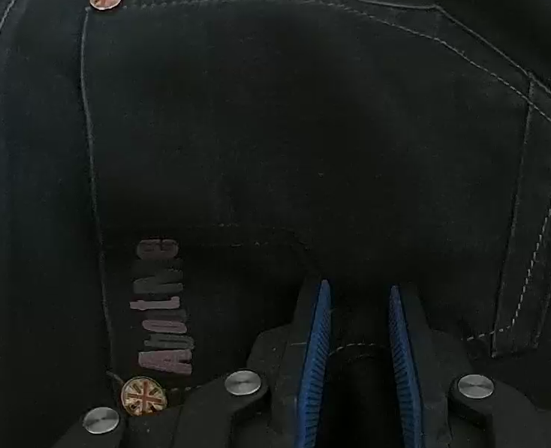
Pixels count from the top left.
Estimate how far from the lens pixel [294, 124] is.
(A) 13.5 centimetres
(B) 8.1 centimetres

A

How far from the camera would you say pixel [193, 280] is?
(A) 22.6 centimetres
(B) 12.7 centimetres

B

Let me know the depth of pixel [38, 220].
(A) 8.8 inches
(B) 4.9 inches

B

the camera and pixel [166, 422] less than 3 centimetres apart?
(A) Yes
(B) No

B

